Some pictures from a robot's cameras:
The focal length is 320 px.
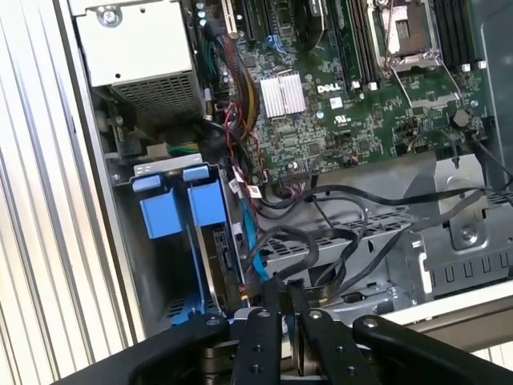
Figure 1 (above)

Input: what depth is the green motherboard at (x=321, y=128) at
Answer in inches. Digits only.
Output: 14.3
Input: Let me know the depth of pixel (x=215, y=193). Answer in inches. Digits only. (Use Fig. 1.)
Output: 8.3
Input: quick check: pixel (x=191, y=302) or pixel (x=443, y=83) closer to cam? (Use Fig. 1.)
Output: pixel (x=191, y=302)
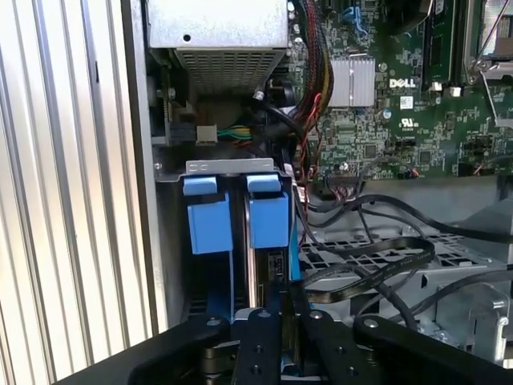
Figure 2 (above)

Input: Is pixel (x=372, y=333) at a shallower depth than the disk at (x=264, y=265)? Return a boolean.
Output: True
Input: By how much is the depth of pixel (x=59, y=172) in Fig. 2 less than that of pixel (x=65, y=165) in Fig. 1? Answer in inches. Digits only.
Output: 2.0
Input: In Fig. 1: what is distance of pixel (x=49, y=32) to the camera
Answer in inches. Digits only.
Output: 13.3
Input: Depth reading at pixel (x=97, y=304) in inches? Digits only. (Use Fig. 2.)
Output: 12.2
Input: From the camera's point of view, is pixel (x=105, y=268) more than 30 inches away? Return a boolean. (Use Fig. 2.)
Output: False
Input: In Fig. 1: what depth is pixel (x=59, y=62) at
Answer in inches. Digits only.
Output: 13.3
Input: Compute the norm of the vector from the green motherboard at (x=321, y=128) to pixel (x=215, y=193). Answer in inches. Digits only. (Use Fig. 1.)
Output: 7.8
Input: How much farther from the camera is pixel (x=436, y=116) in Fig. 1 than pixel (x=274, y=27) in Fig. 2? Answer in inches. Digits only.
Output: 9.3
